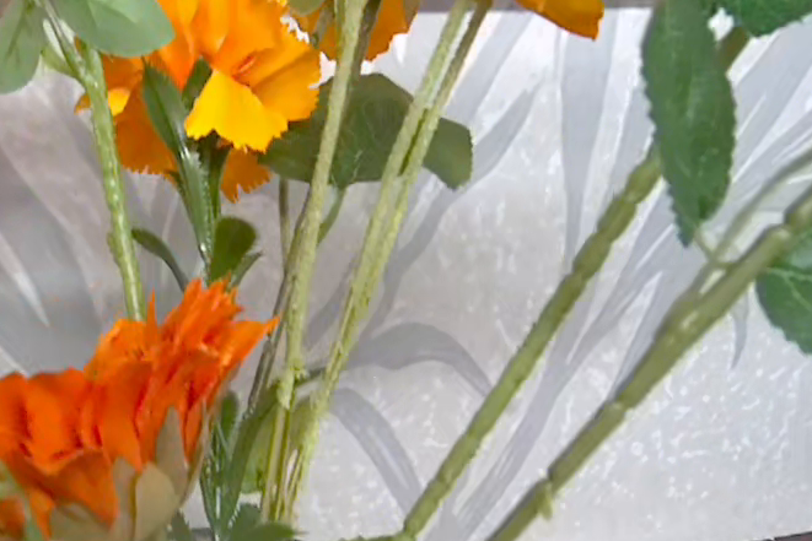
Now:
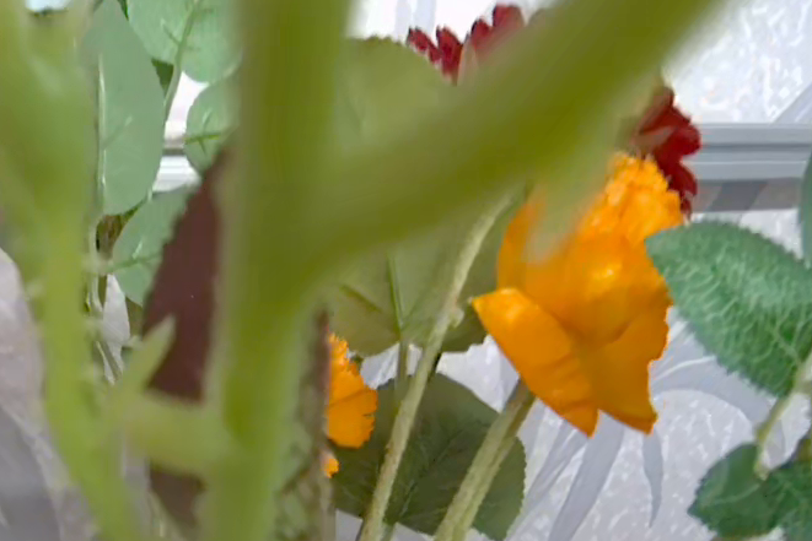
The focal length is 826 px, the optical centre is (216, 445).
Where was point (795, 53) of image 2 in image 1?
out of view
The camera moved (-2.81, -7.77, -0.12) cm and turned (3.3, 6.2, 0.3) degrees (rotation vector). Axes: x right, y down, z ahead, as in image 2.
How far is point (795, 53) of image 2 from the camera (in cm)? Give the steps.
Match in image 1: out of view, so can't triangulate
Depth ≈ 53.2 cm
